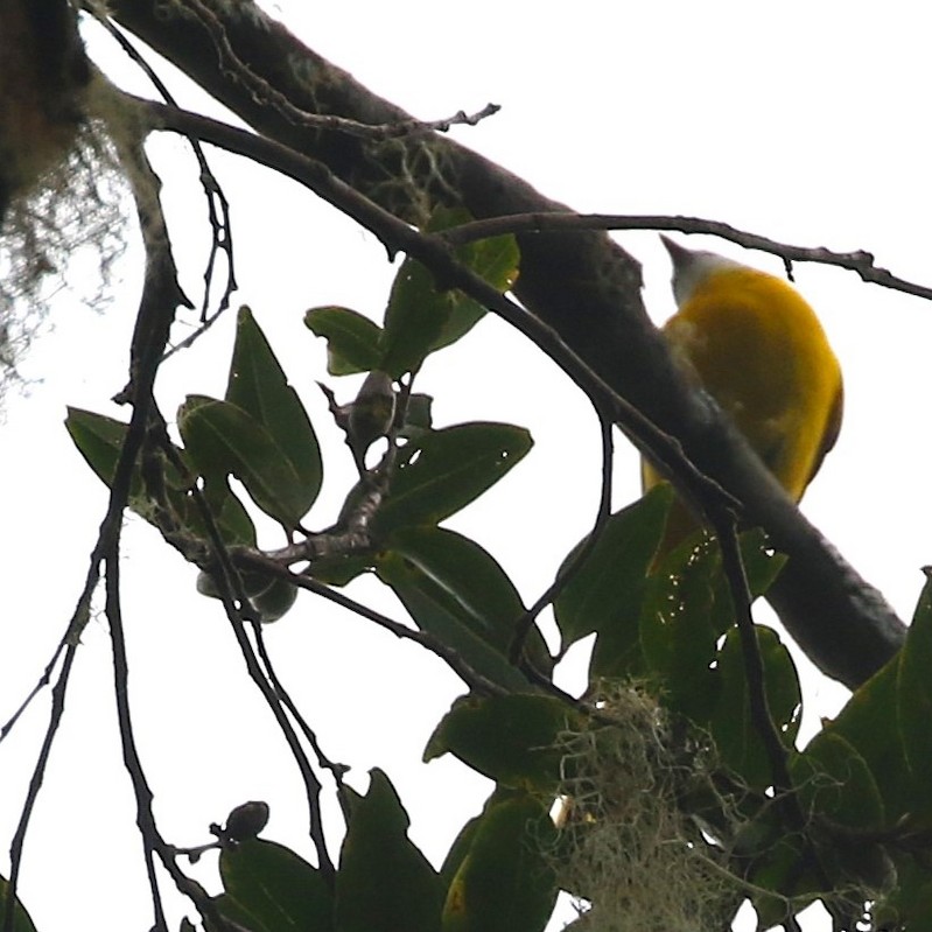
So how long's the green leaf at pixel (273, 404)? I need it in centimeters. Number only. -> 7.7
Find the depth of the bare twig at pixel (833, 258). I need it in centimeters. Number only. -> 81.7
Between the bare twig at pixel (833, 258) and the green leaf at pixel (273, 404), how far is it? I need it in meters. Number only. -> 0.264
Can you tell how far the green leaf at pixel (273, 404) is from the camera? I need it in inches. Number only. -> 38.6
